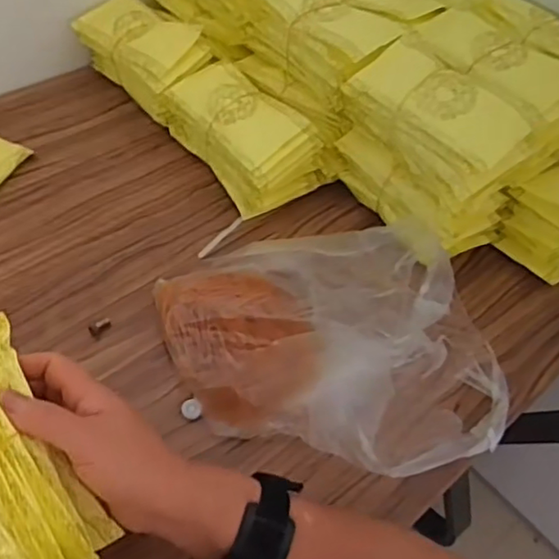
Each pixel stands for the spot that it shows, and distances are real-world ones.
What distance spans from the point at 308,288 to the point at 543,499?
942 mm

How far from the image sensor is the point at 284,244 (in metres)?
0.586

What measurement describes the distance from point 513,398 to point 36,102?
26.14 inches

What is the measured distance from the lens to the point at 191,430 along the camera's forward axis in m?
0.521

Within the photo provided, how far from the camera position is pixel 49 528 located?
363 millimetres

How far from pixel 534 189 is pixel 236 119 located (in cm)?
32.1

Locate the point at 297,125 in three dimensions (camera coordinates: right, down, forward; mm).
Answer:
(20, -165, 640)

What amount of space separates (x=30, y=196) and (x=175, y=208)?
16.1cm

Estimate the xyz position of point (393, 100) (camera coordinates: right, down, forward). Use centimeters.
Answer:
(11.1, -17.3, 57.3)

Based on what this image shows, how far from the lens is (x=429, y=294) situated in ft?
1.872

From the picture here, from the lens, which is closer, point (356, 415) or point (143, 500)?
point (143, 500)

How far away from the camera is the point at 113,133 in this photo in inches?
29.61

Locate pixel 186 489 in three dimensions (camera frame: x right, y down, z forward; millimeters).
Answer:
(-57, 130, 380)

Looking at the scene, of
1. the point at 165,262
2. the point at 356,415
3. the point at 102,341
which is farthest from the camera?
the point at 165,262

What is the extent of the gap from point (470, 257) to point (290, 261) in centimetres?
21.2

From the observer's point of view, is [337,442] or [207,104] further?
[207,104]

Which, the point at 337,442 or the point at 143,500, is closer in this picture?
the point at 143,500

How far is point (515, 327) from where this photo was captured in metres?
0.608

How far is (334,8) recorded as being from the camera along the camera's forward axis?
0.654m

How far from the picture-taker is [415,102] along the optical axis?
56.4 cm

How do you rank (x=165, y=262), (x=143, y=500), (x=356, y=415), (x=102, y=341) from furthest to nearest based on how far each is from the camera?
(x=165, y=262), (x=102, y=341), (x=356, y=415), (x=143, y=500)

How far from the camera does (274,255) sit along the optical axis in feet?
1.898

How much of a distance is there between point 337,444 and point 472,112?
31.9 centimetres
